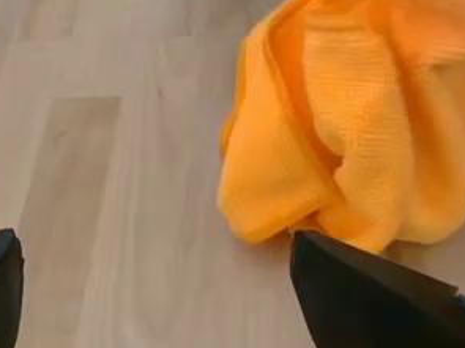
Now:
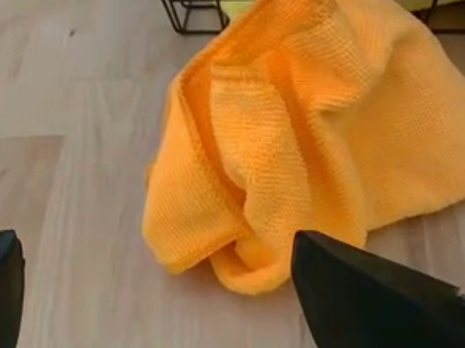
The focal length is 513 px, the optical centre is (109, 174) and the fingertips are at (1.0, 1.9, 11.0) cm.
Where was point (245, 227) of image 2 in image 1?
[335, 194]
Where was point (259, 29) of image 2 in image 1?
out of view
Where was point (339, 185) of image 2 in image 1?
[446, 148]
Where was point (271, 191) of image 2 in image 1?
[373, 154]
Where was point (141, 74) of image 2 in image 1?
[204, 31]
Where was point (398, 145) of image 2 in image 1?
out of view
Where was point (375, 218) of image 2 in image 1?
out of view
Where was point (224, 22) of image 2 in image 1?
out of view
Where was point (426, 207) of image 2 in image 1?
out of view
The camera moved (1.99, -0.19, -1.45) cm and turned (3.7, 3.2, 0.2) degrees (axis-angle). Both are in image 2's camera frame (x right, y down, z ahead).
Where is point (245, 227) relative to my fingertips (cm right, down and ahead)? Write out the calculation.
Same point in image 1: (335, 194)
Lens distortion: small
With the camera's turn undone = (335, 194) rotated by (-3.7, -3.2, -0.2) degrees = (303, 226)
Shift in x = 303 − 245 = 58 px
Pixels from centre = 303 − 109 = 194 px
Depth = (focal length × move right − pixels from centre × move ahead) / shift = (513 × 1.99 − 194 × (-1.45)) / 58 = (1020.87 − (-281.3)) / 58 = 1302.17 / 58 = 22.5 cm
Right of the camera = (x − centre x) × depth / focal length = (245 − 109) × 22.5 / 513 = 6.0 cm
Down from the camera = (y − centre y) × depth / focal length = (227 − 174) × 22.5 / 513 = 2.3 cm
Offset = (right, down, depth) − fingertips = (6.0, 2.3, 22.5) − (1.0, 1.9, 11.0) = (5.0, 0.4, 11.5) cm
Between the fingers? no
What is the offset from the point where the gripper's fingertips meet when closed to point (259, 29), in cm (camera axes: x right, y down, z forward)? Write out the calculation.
Same point in image 1: out of view, so can't triangulate
Depth by eye ≈ 22.9 cm
Right of the camera = (x − centre x) × depth / focal length = (259 − 109) × 22.9 / 513 = 6.7 cm
Down from the camera = (y − centre y) × depth / focal length = (29 − 174) × 22.9 / 513 = -6.5 cm
Offset = (right, down, depth) − fingertips = (6.7, -6.5, 22.9) − (1.0, 1.9, 11.0) = (5.7, -8.4, 11.9) cm
Between the fingers? no
